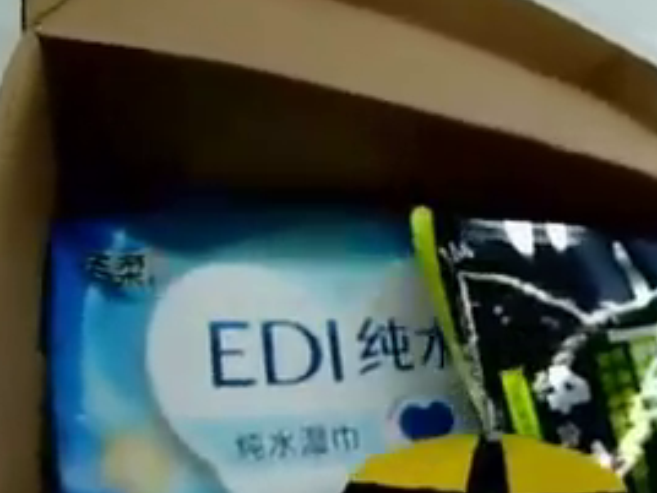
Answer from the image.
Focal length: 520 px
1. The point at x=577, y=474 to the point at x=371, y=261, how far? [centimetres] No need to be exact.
9 centimetres
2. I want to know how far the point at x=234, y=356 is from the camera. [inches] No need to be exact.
5 inches
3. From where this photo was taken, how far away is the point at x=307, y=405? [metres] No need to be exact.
0.14 metres
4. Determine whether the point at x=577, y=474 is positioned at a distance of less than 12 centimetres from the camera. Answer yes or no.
yes
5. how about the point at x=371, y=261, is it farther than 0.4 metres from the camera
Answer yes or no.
no
